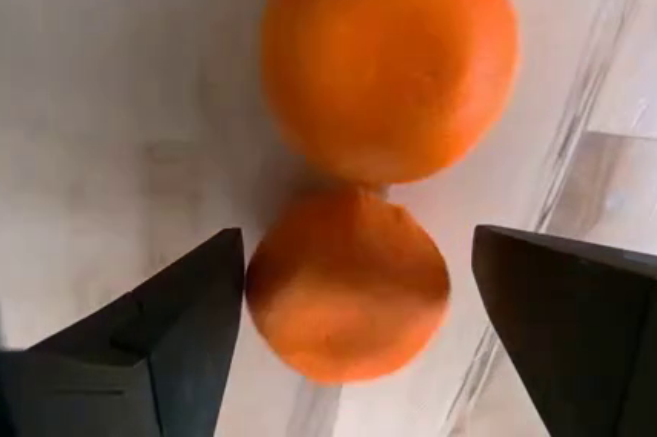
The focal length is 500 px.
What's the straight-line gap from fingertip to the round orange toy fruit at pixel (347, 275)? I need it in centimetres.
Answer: 1.6 centimetres.
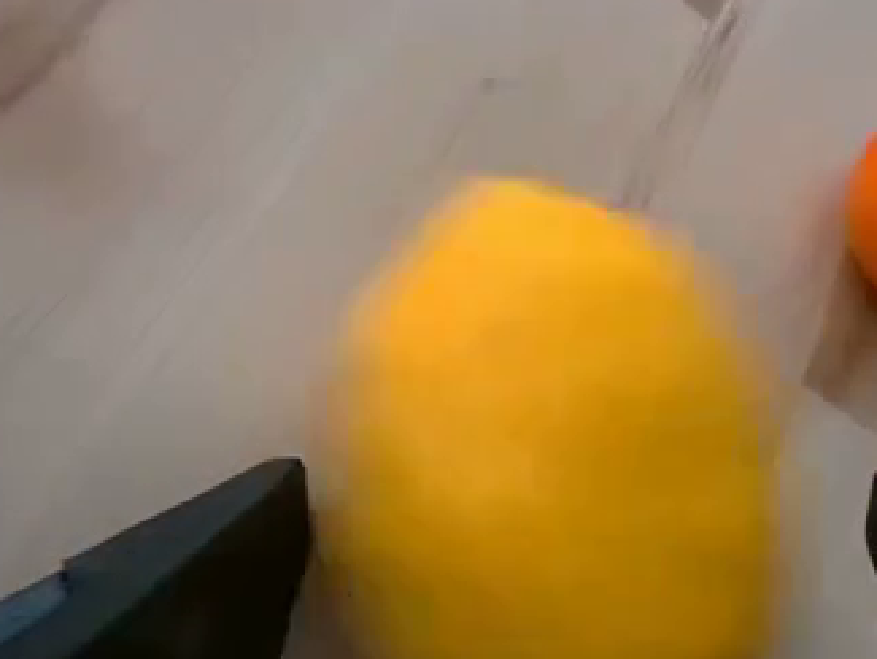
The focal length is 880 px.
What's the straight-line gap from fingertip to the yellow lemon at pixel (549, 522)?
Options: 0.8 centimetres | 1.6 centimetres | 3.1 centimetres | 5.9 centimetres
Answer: 3.1 centimetres
